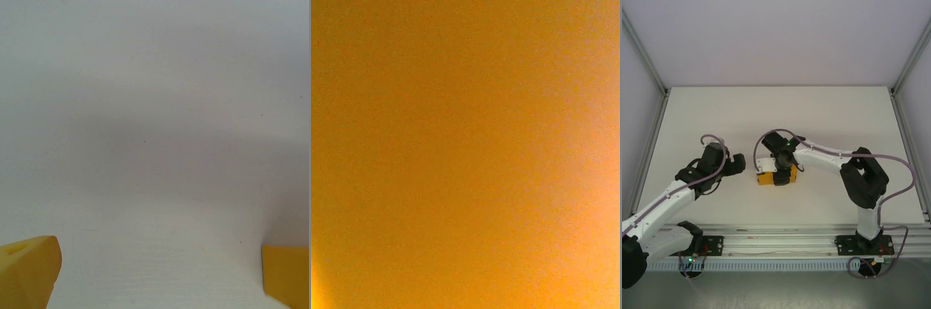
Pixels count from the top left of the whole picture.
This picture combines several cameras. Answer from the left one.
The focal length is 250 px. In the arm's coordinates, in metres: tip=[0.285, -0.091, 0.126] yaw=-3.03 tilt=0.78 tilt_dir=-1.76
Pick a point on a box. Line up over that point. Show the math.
Box: at (289, 274)
Spot straight below the gripper: (148, 236)
Gap right in the image: about 0.099 m
Gap up in the image: about -0.026 m
Image right, in the arm's axes = (cos(yaw), sin(yaw)) = (cos(-3.03), sin(-3.03)) = (-0.994, -0.111)
Image up, in the arm's axes = (-sin(yaw), cos(yaw)) = (0.111, -0.994)
Move = gap right * image right + gap up * image up = 0.099 * (-0.994, -0.111) + (-0.026) * (0.111, -0.994) = (-0.101, 0.015) m
Target = tip + move = (0.285, -0.091) + (-0.101, 0.015) = (0.184, -0.076) m
Length of the move = sqrt((-0.101)^2 + 0.015^2) = 0.102 m
Lined up before the move (within 0.02 m)? 0.102 >= 0.02, so no
